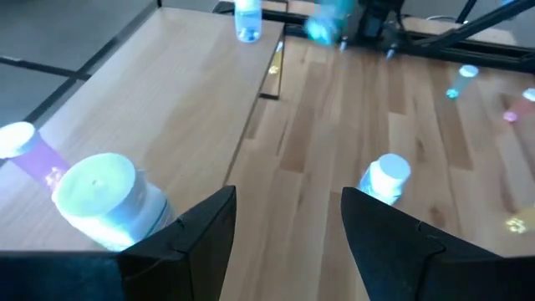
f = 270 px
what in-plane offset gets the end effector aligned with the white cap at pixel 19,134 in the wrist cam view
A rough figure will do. The alignment correction needed for the white cap at pixel 19,134 in the end effector's frame is 18 cm left and 0 cm up.
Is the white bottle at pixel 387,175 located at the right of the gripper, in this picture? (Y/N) Y
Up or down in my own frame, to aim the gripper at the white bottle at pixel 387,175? For pointing at the white bottle at pixel 387,175, the required vertical shift in the gripper frame is down.
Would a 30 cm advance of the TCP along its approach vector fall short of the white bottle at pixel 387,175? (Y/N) N
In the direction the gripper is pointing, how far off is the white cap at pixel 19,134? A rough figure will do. Along where the gripper points, the separation between its tips and the white cap at pixel 19,134 is 8 cm.
